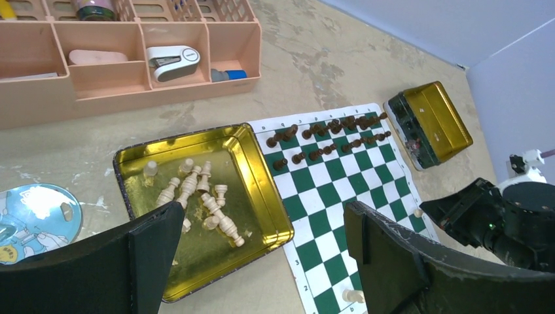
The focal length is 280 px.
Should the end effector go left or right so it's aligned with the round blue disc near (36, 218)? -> Left.
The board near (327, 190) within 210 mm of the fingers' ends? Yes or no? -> No.
